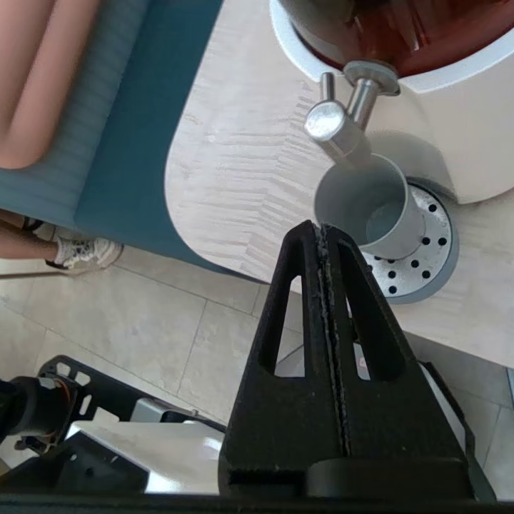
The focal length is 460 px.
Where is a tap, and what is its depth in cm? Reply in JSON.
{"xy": [334, 123], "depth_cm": 25.3}
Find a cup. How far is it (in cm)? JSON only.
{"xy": [363, 195], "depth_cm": 40.9}
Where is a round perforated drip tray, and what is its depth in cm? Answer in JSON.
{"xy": [410, 277], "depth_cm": 43.5}
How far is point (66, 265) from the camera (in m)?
1.750
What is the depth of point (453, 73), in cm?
26.3
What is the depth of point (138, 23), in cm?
124.1
